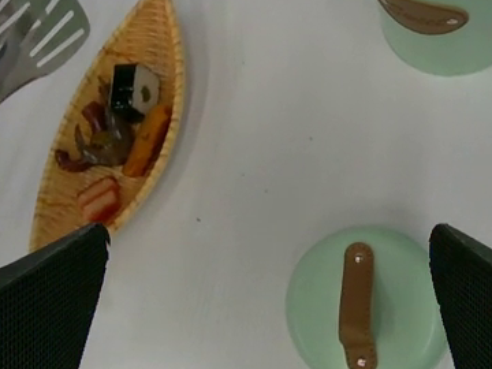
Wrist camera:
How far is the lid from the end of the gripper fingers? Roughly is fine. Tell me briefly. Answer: It measures 22cm.
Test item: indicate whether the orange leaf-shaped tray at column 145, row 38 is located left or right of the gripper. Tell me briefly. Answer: The orange leaf-shaped tray? left.
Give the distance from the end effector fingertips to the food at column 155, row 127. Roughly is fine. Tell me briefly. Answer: My estimate: 28cm.
